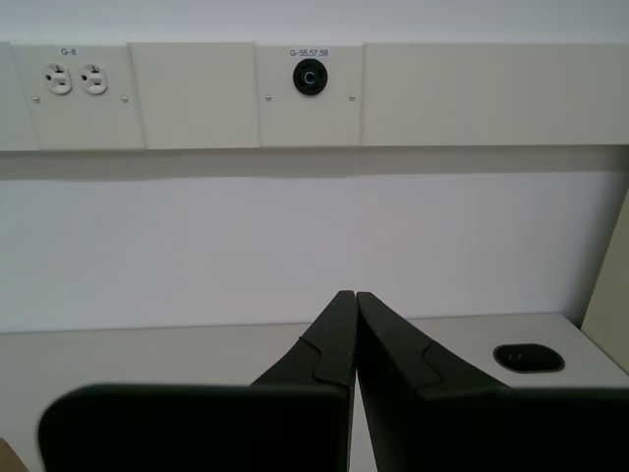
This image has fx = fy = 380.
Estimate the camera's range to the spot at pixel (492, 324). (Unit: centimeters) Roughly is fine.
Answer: 65 cm, roughly.
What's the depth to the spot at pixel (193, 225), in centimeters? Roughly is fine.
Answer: 56 cm or so.
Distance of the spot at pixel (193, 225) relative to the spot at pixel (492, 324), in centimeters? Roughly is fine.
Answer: approx 51 cm
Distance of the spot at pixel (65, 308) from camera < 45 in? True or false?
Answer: true
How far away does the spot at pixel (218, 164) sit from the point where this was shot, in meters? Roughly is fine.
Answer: Somewhere near 0.52 m.
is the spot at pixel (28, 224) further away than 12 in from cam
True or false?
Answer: true
